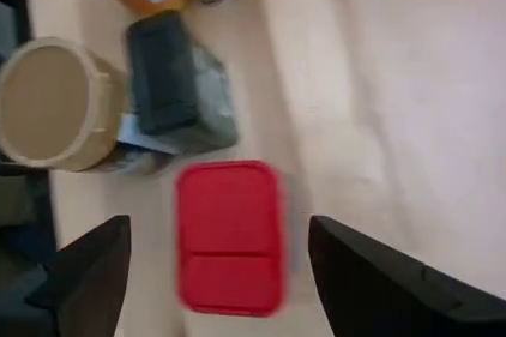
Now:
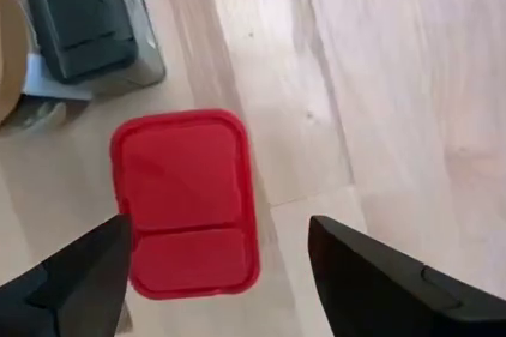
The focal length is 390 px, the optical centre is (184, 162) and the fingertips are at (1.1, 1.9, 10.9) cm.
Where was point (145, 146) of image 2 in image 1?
[198, 184]
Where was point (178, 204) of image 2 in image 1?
[220, 232]
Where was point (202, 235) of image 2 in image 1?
[239, 261]
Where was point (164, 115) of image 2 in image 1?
[215, 163]
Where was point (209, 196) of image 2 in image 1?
[246, 228]
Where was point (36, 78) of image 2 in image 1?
[130, 131]
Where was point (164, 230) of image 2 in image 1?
[209, 253]
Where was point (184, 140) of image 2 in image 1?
[228, 182]
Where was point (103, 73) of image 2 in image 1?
[175, 130]
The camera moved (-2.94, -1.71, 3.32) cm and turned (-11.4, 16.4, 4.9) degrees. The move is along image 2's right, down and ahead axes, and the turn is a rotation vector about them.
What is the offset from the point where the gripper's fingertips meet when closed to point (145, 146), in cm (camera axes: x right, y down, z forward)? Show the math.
Match in image 1: (198, 184)
Lens distortion: small
With the camera's turn undone = (198, 184) rotated by (11.4, -16.4, -4.9) degrees = (82, 109)
Parallax in x = 82 - 145 = -63 px
Pixels from centre = 82 - 184 = -102 px
Depth = (focal length * move right - pixels from centre * move ahead) / parallax = (390 * (-2.94) - (-102) * 3.32) / (-63) = (-1146.6 - (-338.64)) / (-63) = -807.96 / (-63) = 12.8 cm
Right of the camera = (x - centre x) * depth / focal length = (145 - 184) * 12.8 / 390 = -1.3 cm
Down from the camera = (y - centre y) * depth / focal length = (146 - 162) * 12.8 / 390 = -0.5 cm
Offset = (right, down, depth) - fingertips = (-1.3, -0.5, 12.8) - (1.1, 1.9, 10.9) = (-2.4, -2.4, 1.9) cm
Would closing now pinch that exact spot? no
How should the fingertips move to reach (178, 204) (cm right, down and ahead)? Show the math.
Match in image 1: (220, 232)
Lens distortion: small
With the camera's turn undone = (220, 232) rotated by (11.4, -16.4, -4.9) degrees = (110, 155)
Parallax in x = 110 - 178 = -68 px
Pixels from centre = 110 - 184 = -74 px
Depth = (focal length * move right - pixels from centre * move ahead) / parallax = (390 * (-2.94) - (-74) * 3.32) / (-68) = (-1146.6 - (-245.68)) / (-68) = -900.92 / (-68) = 13.2 cm
Right of the camera = (x - centre x) * depth / focal length = (178 - 184) * 13.2 / 390 = -0.2 cm
Down from the camera = (y - centre y) * depth / focal length = (204 - 162) * 13.2 / 390 = 1.4 cm
Offset = (right, down, depth) - fingertips = (-0.2, 1.4, 13.2) - (1.1, 1.9, 10.9) = (-1.3, -0.5, 2.3) cm
Would closing now pinch that exact spot? no
